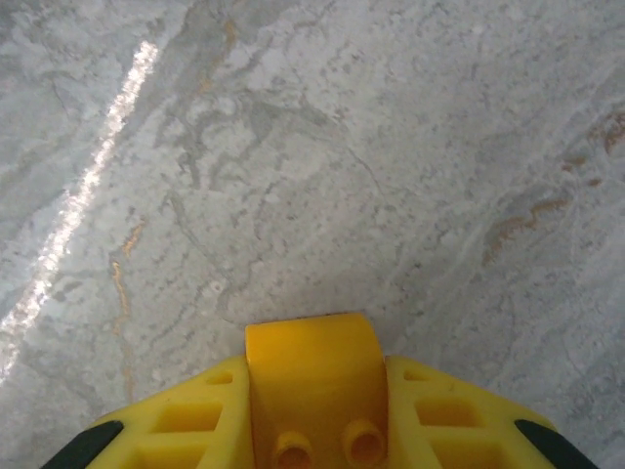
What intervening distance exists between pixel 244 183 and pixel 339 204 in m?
0.026

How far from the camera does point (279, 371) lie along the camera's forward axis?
8.0cm

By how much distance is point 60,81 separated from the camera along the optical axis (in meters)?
0.092

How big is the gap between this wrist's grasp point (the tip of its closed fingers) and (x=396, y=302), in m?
0.032

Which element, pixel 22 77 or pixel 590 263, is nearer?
pixel 22 77

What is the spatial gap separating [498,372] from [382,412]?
2.67 inches

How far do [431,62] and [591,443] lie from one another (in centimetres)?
13.0

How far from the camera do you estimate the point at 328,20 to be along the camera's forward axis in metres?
0.103

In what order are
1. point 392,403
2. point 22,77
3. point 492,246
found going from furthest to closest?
point 492,246
point 22,77
point 392,403

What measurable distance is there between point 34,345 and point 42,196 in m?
0.037

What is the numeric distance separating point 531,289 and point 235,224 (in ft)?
0.298

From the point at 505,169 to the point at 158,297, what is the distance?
4.12 inches

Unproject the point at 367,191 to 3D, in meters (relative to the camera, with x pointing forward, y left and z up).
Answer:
(0.106, -0.015, 0.012)

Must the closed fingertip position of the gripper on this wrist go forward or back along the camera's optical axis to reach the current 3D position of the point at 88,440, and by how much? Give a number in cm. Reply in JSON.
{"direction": "back", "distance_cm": 3.5}

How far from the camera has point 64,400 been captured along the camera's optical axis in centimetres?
9.4

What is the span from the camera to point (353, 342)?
85mm

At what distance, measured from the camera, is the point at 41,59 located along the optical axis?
9.1cm

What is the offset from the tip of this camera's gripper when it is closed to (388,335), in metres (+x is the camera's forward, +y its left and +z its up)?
(0.015, -0.020, 0.007)

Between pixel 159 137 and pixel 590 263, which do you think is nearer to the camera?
pixel 159 137

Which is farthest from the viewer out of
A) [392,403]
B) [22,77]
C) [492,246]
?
[492,246]

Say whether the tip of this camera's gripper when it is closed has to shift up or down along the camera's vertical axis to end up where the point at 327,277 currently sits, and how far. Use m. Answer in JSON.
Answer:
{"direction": "up", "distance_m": 0.024}

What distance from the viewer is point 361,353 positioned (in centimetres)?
8.3

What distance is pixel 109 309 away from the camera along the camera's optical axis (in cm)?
9.6

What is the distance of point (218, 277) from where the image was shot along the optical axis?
0.100 metres

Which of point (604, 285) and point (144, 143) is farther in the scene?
point (604, 285)

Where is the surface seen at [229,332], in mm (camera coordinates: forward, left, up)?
(101, 22, -26)

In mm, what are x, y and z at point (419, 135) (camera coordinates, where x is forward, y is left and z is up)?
(108, -30, 28)
